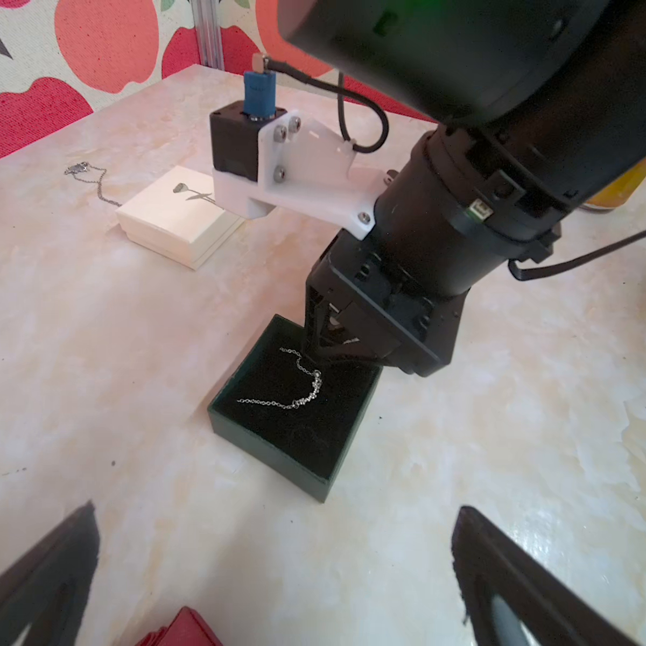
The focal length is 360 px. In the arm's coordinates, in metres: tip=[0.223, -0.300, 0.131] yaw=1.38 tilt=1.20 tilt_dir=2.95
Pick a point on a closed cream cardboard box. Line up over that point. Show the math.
Closed cream cardboard box: at (178, 224)
Where the gripper would land: (280, 587)
Error right in the picture ≈ -0.086 m
Error up in the picture ≈ 0.241 m
Picture right, in the arm's axes = (cos(yaw), sin(yaw)) = (cos(1.38), sin(1.38)) = (0.190, 0.982)
Picture up, in the arm's axes = (-sin(yaw), cos(yaw)) = (-0.982, 0.190)
Move = error right · picture right + error up · picture up = -0.086 · (0.190, 0.982) + 0.241 · (-0.982, 0.190) = (-0.253, -0.039) m
Target = tip + move = (0.223, -0.300) + (-0.253, -0.039) = (-0.030, -0.339) m
Length of the move = √((-0.253)² + (-0.039)²) = 0.256 m
Already lined up (within 0.02 m)? 0.256 ≥ 0.02, so no
